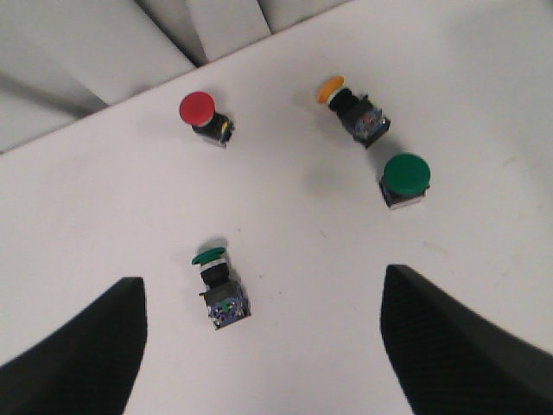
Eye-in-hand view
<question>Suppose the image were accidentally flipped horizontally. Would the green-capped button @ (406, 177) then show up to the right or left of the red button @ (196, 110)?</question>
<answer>left</answer>
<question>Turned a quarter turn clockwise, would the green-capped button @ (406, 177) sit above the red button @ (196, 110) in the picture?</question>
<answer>no</answer>
